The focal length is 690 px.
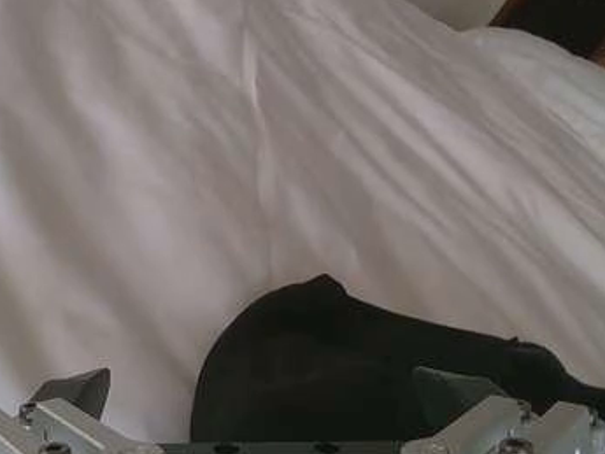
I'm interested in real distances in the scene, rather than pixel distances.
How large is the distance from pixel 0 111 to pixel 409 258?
269 mm

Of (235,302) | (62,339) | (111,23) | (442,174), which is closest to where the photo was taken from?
(62,339)

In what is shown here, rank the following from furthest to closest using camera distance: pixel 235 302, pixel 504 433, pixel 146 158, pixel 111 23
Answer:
1. pixel 111 23
2. pixel 146 158
3. pixel 235 302
4. pixel 504 433

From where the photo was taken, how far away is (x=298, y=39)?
0.739m

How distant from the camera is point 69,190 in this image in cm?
31.9

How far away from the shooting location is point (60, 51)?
0.420m

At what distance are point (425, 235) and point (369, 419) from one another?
10.41 inches

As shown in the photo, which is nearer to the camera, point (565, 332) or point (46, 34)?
point (46, 34)

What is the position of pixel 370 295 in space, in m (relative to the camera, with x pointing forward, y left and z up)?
(0.399, -0.038, -0.038)

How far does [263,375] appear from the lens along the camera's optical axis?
266mm

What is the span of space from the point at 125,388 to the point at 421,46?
910 millimetres

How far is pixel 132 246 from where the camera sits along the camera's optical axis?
314 mm

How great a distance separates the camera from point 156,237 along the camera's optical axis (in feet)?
1.083

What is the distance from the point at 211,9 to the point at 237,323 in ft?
1.383

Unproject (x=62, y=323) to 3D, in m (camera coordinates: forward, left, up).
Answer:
(0.250, 0.090, -0.036)

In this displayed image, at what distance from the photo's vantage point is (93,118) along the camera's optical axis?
379 mm

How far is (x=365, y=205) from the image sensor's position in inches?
19.43

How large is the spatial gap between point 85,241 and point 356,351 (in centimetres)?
13.0

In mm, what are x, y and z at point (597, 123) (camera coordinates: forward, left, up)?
(1222, -492, 175)

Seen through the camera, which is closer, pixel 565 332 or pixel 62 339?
pixel 62 339

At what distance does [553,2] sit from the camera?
3.377 m

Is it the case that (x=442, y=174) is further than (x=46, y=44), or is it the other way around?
(x=442, y=174)

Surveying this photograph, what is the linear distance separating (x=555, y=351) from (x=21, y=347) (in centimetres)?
36.7
